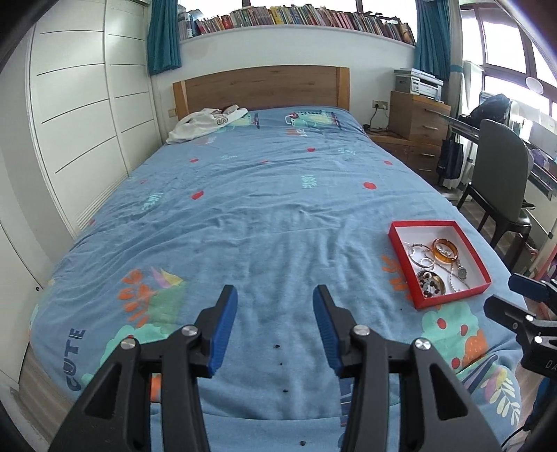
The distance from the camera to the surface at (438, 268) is 35.9 centimeters.
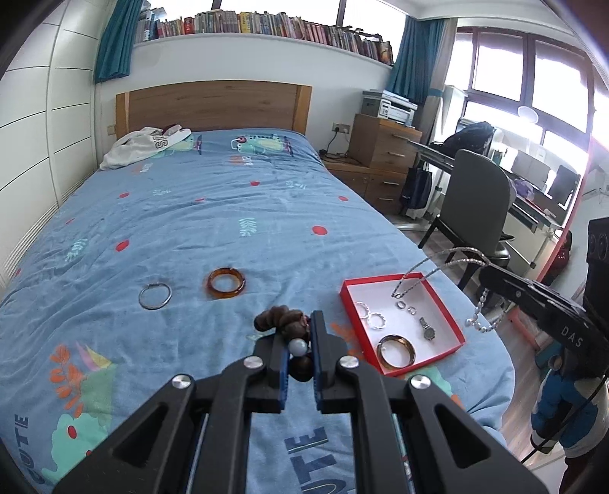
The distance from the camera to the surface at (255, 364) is 7.8 centimeters.
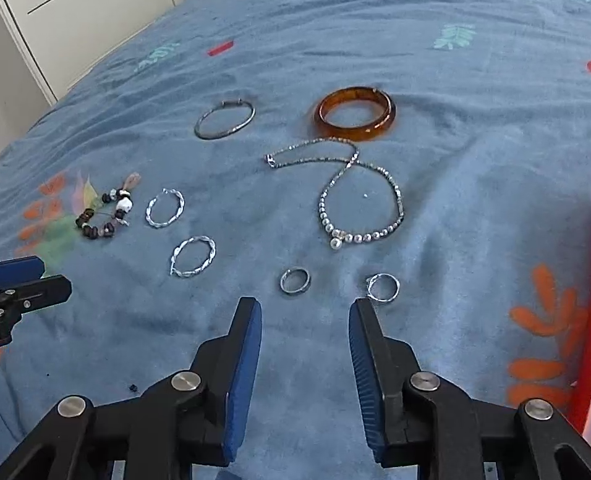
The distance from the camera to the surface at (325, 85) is 38.5 centimeters.
